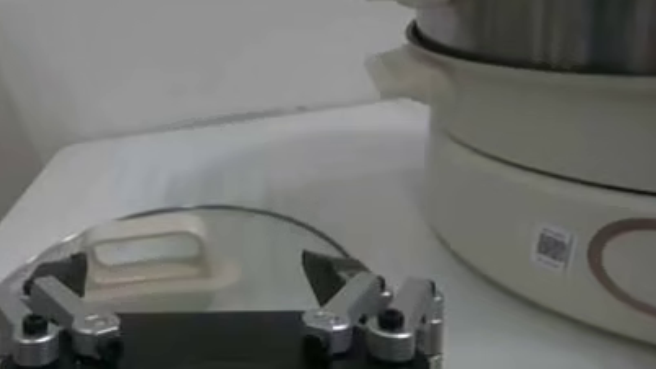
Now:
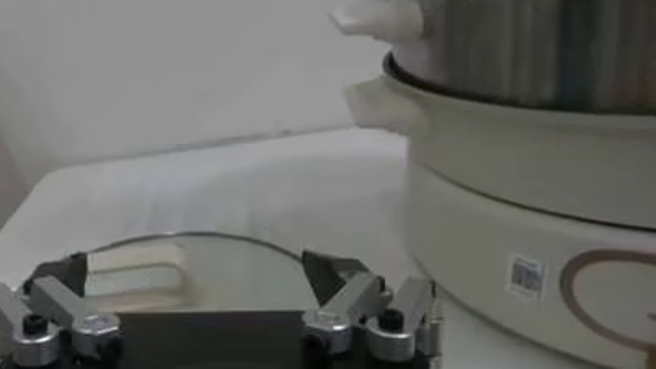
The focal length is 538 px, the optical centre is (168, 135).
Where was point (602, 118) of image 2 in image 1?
[641, 81]
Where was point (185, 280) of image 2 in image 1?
[203, 250]
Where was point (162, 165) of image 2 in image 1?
[176, 140]
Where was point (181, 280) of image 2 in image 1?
[200, 250]
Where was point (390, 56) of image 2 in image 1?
[414, 24]
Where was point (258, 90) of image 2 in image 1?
[274, 64]
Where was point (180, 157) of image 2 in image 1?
[194, 132]
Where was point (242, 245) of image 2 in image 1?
[258, 218]
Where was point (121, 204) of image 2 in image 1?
[136, 178]
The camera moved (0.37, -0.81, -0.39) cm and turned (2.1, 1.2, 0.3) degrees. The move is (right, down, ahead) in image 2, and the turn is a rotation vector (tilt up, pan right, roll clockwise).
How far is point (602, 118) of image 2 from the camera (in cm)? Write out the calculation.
In image 1: (641, 81)
Lens distortion: too large to triangulate
Depth ~ 23.0 cm
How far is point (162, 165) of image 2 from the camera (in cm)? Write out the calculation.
In image 1: (176, 140)
Lens distortion: small
Without the rotation = (176, 140) rotated by (-2.1, -1.2, -0.3) degrees = (165, 160)
Disparity in y = 160 - 165 = -5 px, too small to triangulate
Depth ~ 68.9 cm
